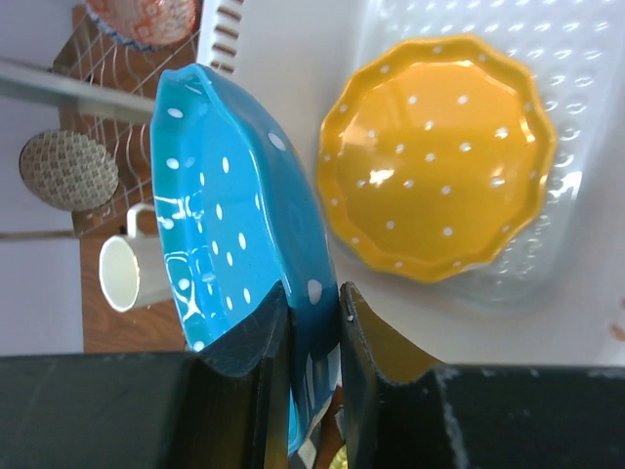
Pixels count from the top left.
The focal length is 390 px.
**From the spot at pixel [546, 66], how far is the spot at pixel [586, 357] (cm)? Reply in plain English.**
The vector from the spot at pixel [546, 66] to the spot at pixel [586, 357] has a length of 21.5 centimetres.

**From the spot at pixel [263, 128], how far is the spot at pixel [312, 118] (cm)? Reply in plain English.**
The vector from the spot at pixel [263, 128] to the spot at pixel [312, 118] has a length of 22.7 centimetres.

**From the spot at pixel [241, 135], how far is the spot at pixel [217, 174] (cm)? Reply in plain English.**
The vector from the spot at pixel [241, 135] to the spot at pixel [217, 174] has a length of 8.8 centimetres.

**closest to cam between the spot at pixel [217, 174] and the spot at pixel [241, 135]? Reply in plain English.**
Comparing the spot at pixel [217, 174] and the spot at pixel [241, 135], the smaller distance from the camera belongs to the spot at pixel [241, 135].

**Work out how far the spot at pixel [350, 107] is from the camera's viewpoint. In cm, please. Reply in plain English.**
Seen from the camera, the spot at pixel [350, 107] lies at a depth of 34.8 centimetres.

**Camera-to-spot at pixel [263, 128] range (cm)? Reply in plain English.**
Relative to the camera, the spot at pixel [263, 128] sits at a depth of 12.9 centimetres.

